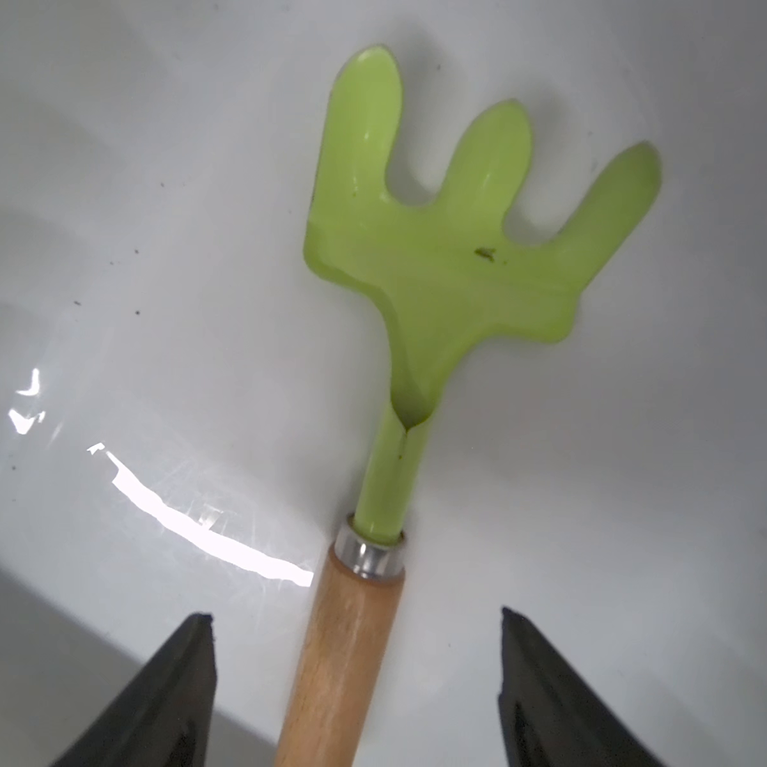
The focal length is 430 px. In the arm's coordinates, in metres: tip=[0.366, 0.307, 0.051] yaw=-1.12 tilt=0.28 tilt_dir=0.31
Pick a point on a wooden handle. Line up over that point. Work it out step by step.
Wooden handle: pixel (355, 603)
Where the gripper would land: (352, 572)
Error right in the picture ≈ 0.001 m
Error up in the picture ≈ -0.007 m
Picture right, in the arm's axes = (cos(yaw), sin(yaw)) = (cos(-1.12), sin(-1.12)) = (0.436, -0.900)
Picture up, in the arm's axes = (-sin(yaw), cos(yaw)) = (0.900, 0.436)
Move = error right · picture right + error up · picture up = 0.001 · (0.436, -0.900) + (-0.007) · (0.900, 0.436) = (-0.006, -0.004) m
Goal = tip + move = (0.366, 0.307) + (-0.006, -0.004) = (0.360, 0.303) m
Distance to move = √((-0.006)² + (-0.004)²) = 0.007 m
Lined up to begin with (within 0.02 m)? 0.007 < 0.02, so yes
